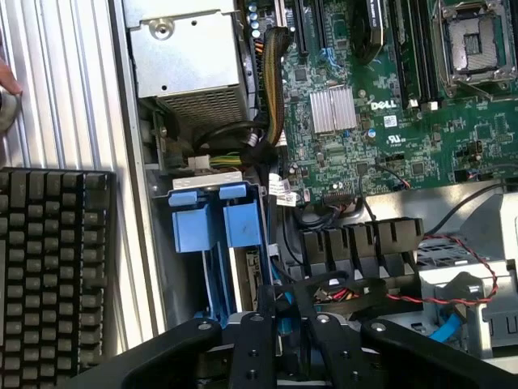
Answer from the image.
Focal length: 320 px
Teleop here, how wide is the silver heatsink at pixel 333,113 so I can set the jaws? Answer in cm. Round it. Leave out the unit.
4
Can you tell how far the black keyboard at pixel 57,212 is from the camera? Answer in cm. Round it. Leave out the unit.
33
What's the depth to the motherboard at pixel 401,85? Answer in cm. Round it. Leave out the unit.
33
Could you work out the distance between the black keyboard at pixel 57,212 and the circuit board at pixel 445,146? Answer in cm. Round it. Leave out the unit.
42
